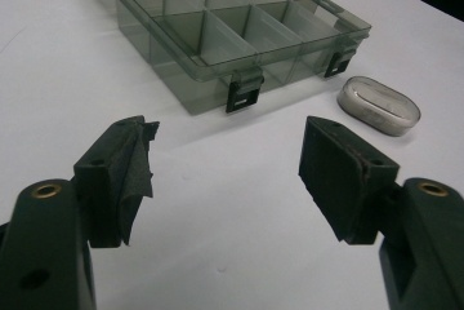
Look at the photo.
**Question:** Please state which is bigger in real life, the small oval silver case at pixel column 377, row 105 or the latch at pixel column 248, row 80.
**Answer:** the small oval silver case

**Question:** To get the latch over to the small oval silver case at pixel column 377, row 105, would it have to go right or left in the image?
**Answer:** right

